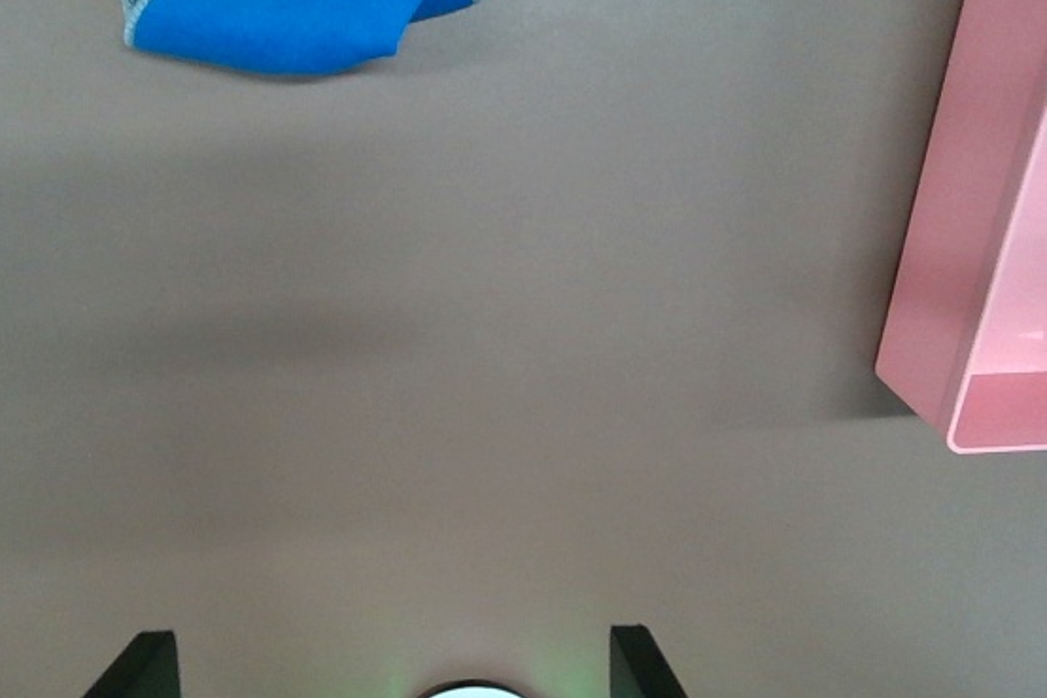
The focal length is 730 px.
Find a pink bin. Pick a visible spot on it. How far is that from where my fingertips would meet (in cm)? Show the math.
Where the fingertips would meet: pixel (398, 638), depth ≈ 16.4 cm
Pink bin: pixel (991, 237), depth ≈ 44.2 cm
Ahead = object depth - fingertip depth = 44.2 - 16.4 = 27.8 cm
Right of the fingertips ≈ 34.3 cm
Down from the fingertips ≈ -14.2 cm
Distance = √(ahead² + right² + down²) = √(27.8² + 34.3² + (-14.2)²) = 46.4 cm
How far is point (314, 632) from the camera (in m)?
0.65
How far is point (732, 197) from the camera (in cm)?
51.2
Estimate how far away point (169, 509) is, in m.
0.59
